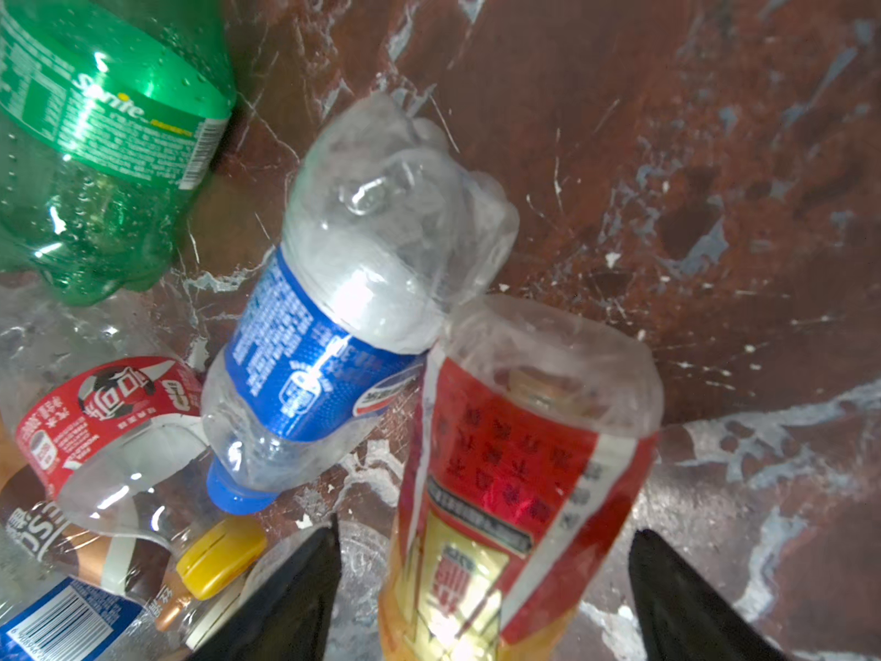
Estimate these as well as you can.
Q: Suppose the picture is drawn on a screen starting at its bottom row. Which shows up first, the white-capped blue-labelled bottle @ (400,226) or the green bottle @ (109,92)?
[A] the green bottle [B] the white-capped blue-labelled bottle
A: B
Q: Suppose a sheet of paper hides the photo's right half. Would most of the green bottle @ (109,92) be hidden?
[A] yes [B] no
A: B
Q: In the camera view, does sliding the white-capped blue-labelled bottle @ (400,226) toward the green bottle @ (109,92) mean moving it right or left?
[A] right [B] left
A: B
